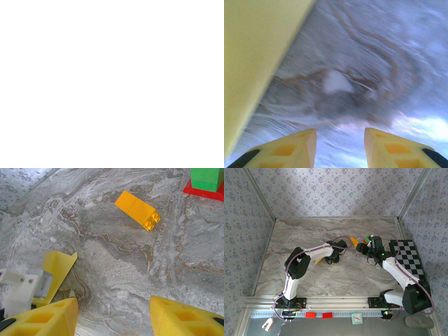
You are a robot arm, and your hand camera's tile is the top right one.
> Tell me how far into the scene the paper plane at (252, 52) sits, measured from the camera.
Maybe 4.2 inches.
> Does the end effector need a leftward or rightward shift to align with the paper plane at (252, 52)?
left
